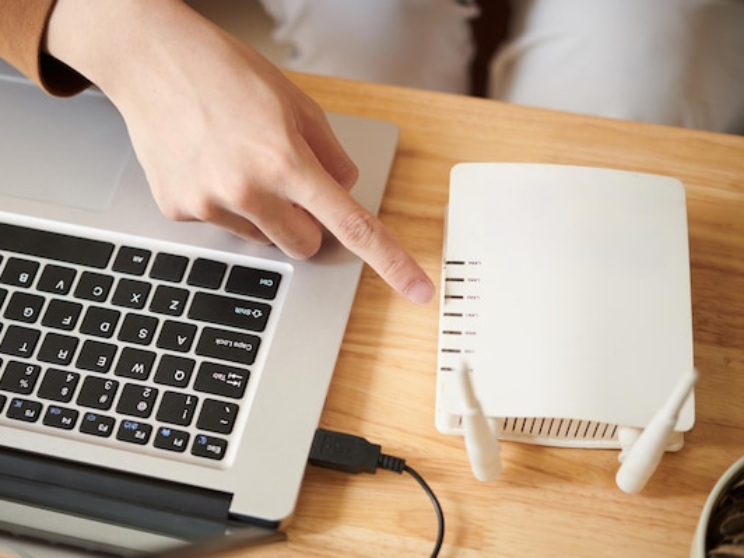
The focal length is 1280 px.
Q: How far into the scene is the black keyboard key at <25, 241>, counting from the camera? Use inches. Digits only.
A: 27.6
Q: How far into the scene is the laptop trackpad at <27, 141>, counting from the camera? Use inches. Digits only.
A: 29.2
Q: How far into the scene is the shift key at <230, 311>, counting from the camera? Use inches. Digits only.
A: 26.5
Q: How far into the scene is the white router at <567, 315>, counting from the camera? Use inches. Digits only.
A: 25.3
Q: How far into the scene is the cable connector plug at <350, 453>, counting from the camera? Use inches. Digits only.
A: 25.4
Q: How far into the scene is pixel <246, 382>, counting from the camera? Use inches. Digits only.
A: 25.7
